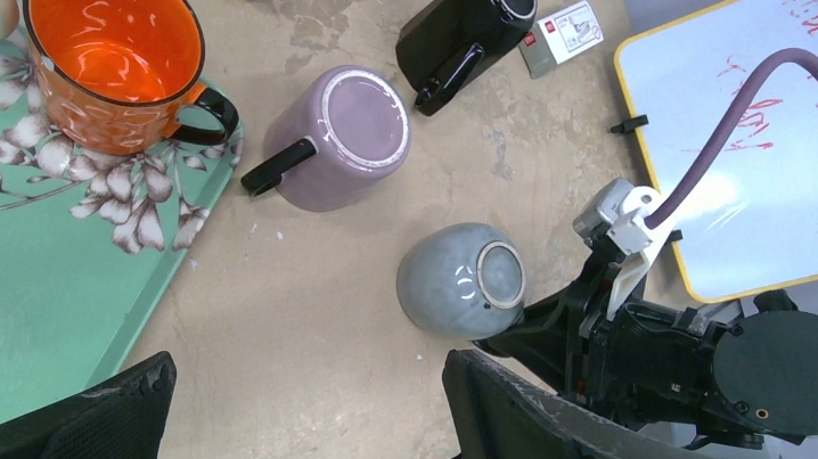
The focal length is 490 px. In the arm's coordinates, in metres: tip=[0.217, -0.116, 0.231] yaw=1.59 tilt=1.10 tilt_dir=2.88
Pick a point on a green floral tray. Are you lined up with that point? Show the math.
Green floral tray: pixel (24, 232)
Going straight down, the gripper lands at: (182, 368)
Gap right in the image ≈ -0.101 m
Gap up in the image ≈ 0.081 m
Image right, in the arm's axes = (cos(yaw), sin(yaw)) = (cos(1.59), sin(1.59)) = (-0.019, 1.000)
Image up, in the arm's axes = (-sin(yaw), cos(yaw)) = (-1.000, -0.019)
Move = gap right · image right + gap up · image up = -0.101 · (-0.019, 1.000) + 0.081 · (-1.000, -0.019) = (-0.079, -0.103) m
New position = tip + move = (0.217, -0.116) + (-0.079, -0.103) = (0.138, -0.219) m
Distance to move = √((-0.079)² + (-0.103)²) = 0.130 m
Lined up (within 0.02 m)? 0.130 ≥ 0.02, so no
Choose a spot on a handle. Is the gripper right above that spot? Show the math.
Handle: pixel (262, 179)
Going straight down, the gripper lands at: (182, 368)
Gap right in the image ≈ 0.036 m
Gap up in the image ≈ 0.128 m
Image right, in the arm's axes = (cos(yaw), sin(yaw)) = (cos(1.59), sin(1.59)) = (-0.019, 1.000)
Image up, in the arm's axes = (-sin(yaw), cos(yaw)) = (-1.000, -0.019)
Move = gap right · image right + gap up · image up = 0.036 · (-0.019, 1.000) + 0.128 · (-1.000, -0.019) = (-0.129, 0.034) m
New position = tip + move = (0.217, -0.116) + (-0.129, 0.034) = (0.088, -0.082) m
Distance to move = √((-0.129)² + 0.034²) = 0.133 m
Lined up (within 0.02 m)? 0.133 ≥ 0.02, so no
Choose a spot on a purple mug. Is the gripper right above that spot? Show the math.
Purple mug: pixel (336, 139)
Going straight down, the gripper lands at: (182, 368)
Gap right in the image ≈ 0.072 m
Gap up in the image ≈ 0.149 m
Image right, in the arm's axes = (cos(yaw), sin(yaw)) = (cos(1.59), sin(1.59)) = (-0.019, 1.000)
Image up, in the arm's axes = (-sin(yaw), cos(yaw)) = (-1.000, -0.019)
Move = gap right · image right + gap up · image up = 0.072 · (-0.019, 1.000) + 0.149 · (-1.000, -0.019) = (-0.150, 0.069) m
New position = tip + move = (0.217, -0.116) + (-0.150, 0.069) = (0.067, -0.047) m
Distance to move = √((-0.150)² + 0.069²) = 0.165 m
Lined up (within 0.02 m)? 0.165 ≥ 0.02, so no
